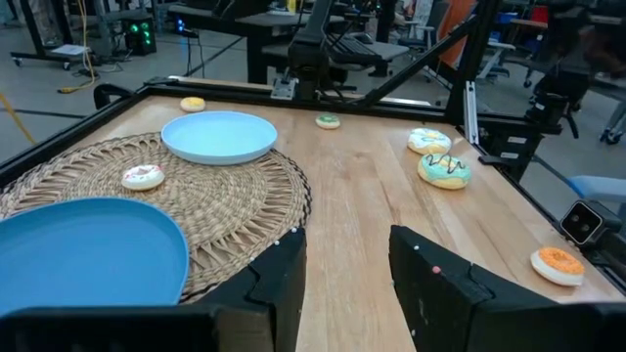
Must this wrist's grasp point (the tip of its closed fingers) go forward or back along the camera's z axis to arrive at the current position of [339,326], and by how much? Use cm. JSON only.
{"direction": "forward", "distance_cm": 16.4}

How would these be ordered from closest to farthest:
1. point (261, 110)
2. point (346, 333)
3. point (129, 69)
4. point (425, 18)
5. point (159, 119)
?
point (346, 333) → point (159, 119) → point (261, 110) → point (129, 69) → point (425, 18)

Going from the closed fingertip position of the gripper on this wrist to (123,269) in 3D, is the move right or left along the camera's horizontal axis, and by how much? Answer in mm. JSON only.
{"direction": "left", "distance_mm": 182}

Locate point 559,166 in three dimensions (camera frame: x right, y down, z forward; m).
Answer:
(1.979, -0.102, 2.538)

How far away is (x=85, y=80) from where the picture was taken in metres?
3.109

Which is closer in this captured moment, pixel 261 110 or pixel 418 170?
pixel 418 170

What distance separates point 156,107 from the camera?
0.659 meters

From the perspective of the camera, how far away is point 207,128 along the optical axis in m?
0.568

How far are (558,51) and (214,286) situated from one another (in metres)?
0.836

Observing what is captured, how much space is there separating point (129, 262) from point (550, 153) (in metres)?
3.347

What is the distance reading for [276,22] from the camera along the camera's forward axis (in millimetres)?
1017

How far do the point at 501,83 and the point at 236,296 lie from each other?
4762mm

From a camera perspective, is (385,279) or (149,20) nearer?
(385,279)

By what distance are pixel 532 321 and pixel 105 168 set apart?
512mm

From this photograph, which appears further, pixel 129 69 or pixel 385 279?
pixel 129 69

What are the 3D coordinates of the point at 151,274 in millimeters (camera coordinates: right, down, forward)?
(-144, 83, 276)

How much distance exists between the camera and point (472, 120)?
2.268 feet

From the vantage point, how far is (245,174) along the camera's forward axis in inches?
18.20

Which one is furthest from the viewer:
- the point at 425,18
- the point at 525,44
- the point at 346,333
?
the point at 425,18

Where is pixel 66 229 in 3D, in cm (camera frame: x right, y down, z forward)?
(-23.9, 4.8, 30.0)

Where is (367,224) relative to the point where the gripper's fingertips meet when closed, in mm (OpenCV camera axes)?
(55, 38, 290)

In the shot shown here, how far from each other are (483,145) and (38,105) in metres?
3.218

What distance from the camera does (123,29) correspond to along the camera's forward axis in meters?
3.706

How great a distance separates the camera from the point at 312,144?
584 millimetres

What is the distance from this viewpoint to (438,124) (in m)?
0.753

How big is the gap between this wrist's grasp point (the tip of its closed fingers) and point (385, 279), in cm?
23.8

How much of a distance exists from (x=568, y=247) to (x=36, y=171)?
696 millimetres
